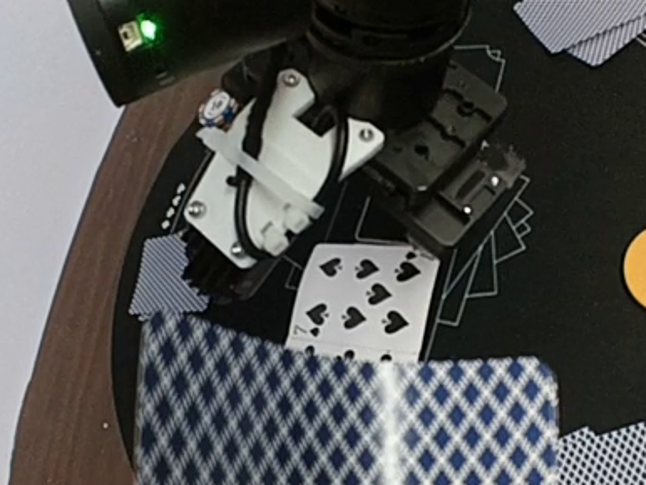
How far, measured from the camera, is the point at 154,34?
0.423 feet

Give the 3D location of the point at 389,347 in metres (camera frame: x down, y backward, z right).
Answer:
(0.055, -0.294, 0.035)

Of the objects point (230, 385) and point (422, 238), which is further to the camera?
point (422, 238)

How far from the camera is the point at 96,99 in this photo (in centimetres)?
56.4

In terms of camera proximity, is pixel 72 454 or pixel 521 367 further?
pixel 72 454

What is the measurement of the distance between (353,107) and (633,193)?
0.159m

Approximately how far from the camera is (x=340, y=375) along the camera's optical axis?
2.68 inches

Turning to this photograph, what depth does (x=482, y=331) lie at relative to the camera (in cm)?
27.2

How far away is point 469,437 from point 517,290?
220mm

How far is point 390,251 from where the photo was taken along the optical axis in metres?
0.321

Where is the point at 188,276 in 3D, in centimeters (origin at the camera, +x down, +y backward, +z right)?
(1.3, -22.5, -5.5)

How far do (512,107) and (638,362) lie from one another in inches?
6.76

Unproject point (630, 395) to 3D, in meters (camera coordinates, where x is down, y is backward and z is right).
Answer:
(0.067, -0.221, 0.138)

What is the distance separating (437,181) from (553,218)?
0.098 meters

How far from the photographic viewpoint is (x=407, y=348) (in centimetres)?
28.8

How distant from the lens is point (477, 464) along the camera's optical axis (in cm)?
6.5

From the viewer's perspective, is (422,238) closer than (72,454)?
Yes

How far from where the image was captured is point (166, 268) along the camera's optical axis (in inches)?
16.38

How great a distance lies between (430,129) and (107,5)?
14.0cm

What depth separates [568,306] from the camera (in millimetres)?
254

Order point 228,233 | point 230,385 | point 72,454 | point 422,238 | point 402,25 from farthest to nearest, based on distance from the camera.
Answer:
point 72,454 > point 422,238 > point 228,233 > point 402,25 > point 230,385

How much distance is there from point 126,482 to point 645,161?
38.6 cm

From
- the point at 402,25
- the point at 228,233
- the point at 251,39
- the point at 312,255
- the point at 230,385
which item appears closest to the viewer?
the point at 230,385
